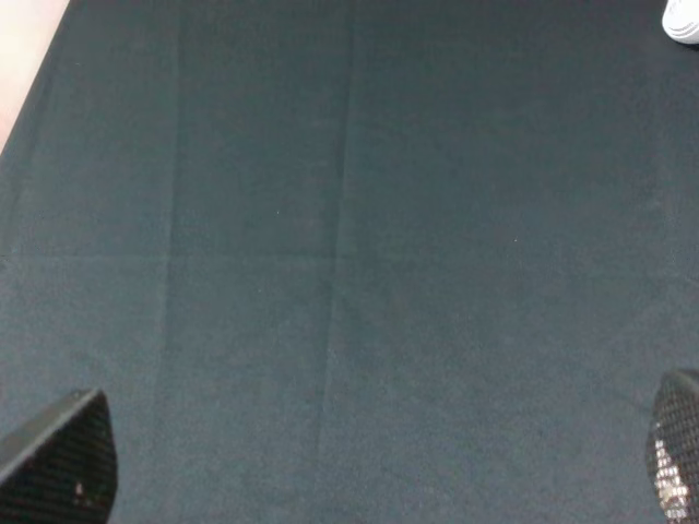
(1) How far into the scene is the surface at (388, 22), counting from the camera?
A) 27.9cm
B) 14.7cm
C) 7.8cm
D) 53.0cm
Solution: D
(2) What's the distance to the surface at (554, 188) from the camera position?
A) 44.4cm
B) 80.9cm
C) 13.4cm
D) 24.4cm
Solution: A
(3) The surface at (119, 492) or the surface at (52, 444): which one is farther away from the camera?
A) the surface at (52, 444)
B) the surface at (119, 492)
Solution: B
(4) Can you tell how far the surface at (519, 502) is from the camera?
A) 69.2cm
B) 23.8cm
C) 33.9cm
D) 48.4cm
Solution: C
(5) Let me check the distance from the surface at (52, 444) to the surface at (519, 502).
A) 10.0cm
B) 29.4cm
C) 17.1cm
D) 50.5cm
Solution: B
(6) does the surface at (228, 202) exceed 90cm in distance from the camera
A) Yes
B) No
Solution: B
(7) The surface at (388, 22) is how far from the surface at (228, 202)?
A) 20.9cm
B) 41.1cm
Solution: A
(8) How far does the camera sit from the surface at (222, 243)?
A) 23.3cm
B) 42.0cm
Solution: B
